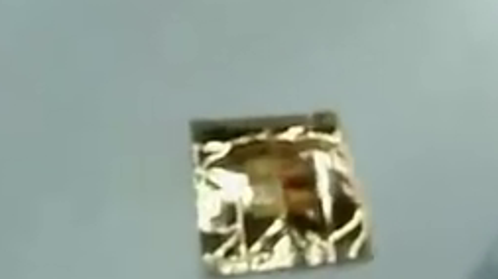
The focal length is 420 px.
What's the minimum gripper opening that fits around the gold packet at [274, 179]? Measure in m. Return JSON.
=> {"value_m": 0.062}
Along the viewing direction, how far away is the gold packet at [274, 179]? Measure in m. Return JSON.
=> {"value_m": 0.159}
